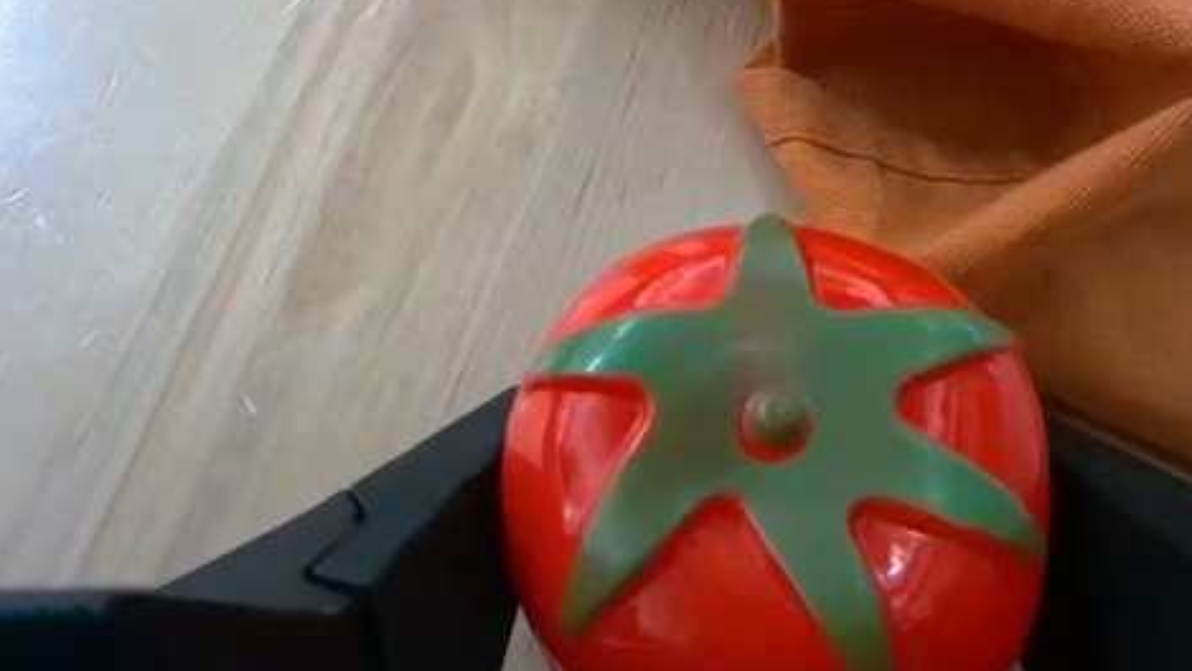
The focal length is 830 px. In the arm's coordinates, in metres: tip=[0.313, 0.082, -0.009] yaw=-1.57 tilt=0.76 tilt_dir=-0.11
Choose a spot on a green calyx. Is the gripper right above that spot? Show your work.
Green calyx: pixel (776, 367)
Where the gripper would land: (764, 430)
Offset right in the picture ≈ -0.005 m
Offset up in the picture ≈ -0.003 m
Picture right, in the arm's axes = (cos(yaw), sin(yaw)) = (cos(-1.57), sin(-1.57)) = (0.001, -1.000)
Picture up, in the arm's axes = (-sin(yaw), cos(yaw)) = (1.000, 0.001)
Move = offset right · picture right + offset up · picture up = -0.005 · (0.001, -1.000) + (-0.003) · (1.000, 0.001) = (-0.003, 0.005) m
Goal = tip + move = (0.313, 0.082) + (-0.003, 0.005) = (0.310, 0.087) m
Distance to move = √((-0.003)² + 0.005²) = 0.006 m
Lined up (within 0.02 m)? 0.006 < 0.02, so yes
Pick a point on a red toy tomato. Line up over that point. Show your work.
Red toy tomato: pixel (776, 486)
Where the gripper would land: (764, 430)
Offset right in the picture ≈ -0.005 m
Offset up in the picture ≈ -0.014 m
Picture right, in the arm's axes = (cos(yaw), sin(yaw)) = (cos(-1.57), sin(-1.57)) = (0.001, -1.000)
Picture up, in the arm's axes = (-sin(yaw), cos(yaw)) = (1.000, 0.001)
Move = offset right · picture right + offset up · picture up = -0.005 · (0.001, -1.000) + (-0.014) · (1.000, 0.001) = (-0.014, 0.005) m
Goal = tip + move = (0.313, 0.082) + (-0.014, 0.005) = (0.299, 0.087) m
Distance to move = √((-0.014)² + 0.005²) = 0.015 m
Already lined up (within 0.02 m)? 0.015 < 0.02, so yes
